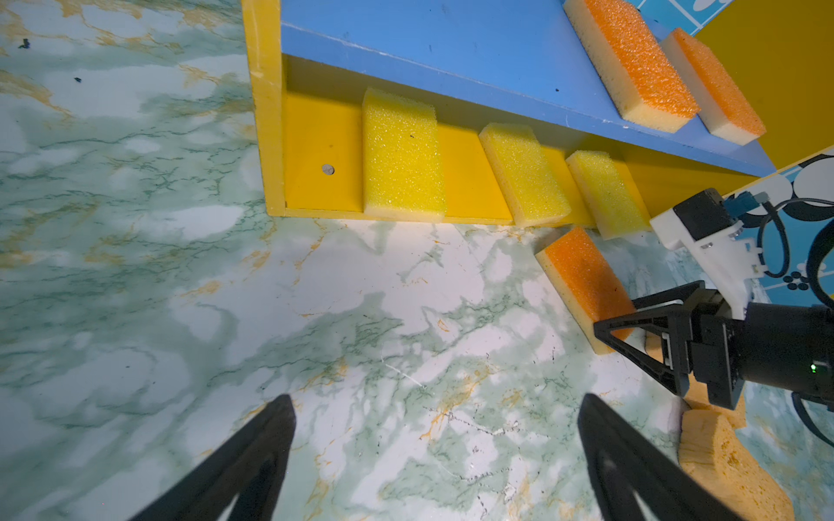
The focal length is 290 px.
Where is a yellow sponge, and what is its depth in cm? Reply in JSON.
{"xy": [401, 156], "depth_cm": 25.5}
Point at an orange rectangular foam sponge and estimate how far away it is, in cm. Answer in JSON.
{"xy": [586, 283], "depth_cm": 31.2}
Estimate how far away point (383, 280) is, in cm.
24.0
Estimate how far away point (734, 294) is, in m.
0.225
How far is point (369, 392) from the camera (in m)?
0.204
